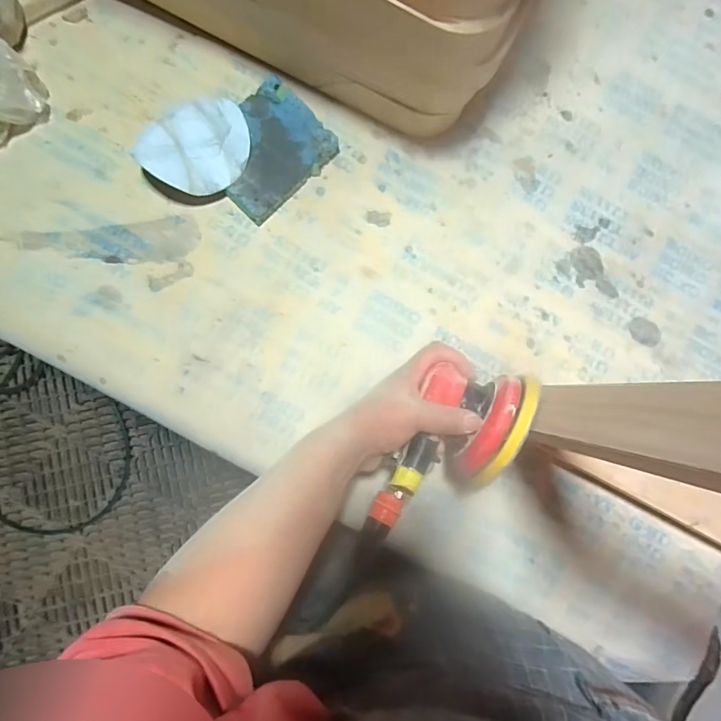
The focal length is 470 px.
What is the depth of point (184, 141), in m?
0.446
